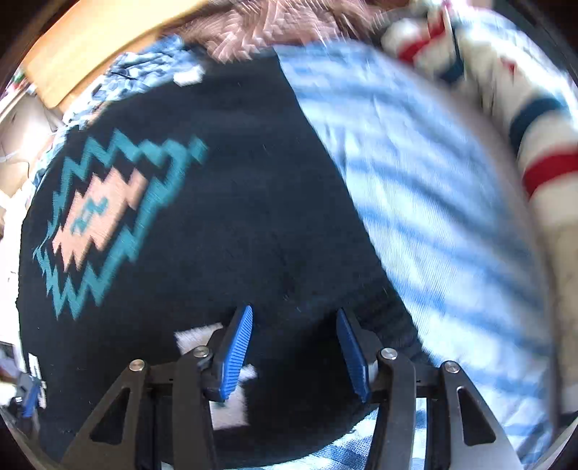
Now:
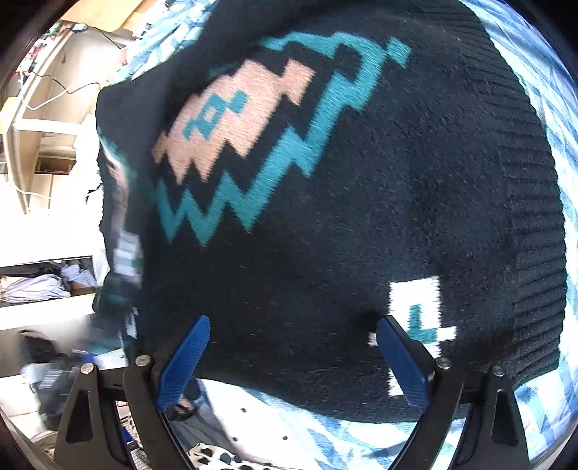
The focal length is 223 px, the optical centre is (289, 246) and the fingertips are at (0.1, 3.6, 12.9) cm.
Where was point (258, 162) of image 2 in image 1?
[106, 254]
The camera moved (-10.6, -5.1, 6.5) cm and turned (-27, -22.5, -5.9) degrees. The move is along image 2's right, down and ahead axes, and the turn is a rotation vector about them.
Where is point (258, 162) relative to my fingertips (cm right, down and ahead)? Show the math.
Match in image 1: (106, 254)
Lens distortion: too large to triangulate
Depth ≈ 14.4 cm
Right of the camera ≈ -2.1 cm
Down from the camera ≈ -5.7 cm
Offset = (right, down, depth) − fingertips = (-2.1, -5.7, 14.4) − (0.1, 3.6, 12.9) = (-2.2, -9.3, 1.5) cm
If I closed now, would that point be between the fingertips? no
